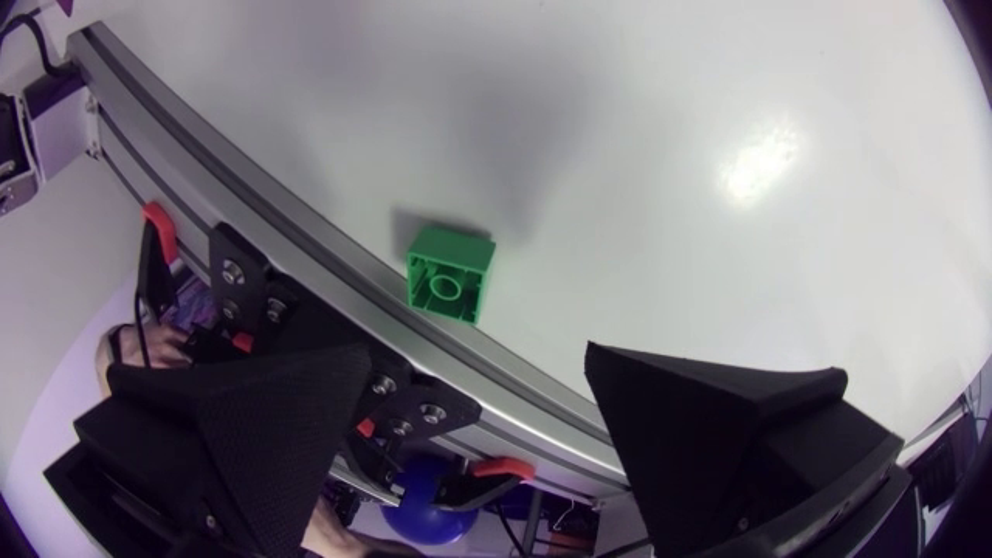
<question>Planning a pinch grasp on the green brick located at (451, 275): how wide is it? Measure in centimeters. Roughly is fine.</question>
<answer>3 cm</answer>
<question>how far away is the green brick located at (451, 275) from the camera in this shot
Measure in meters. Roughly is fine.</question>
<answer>0.14 m</answer>
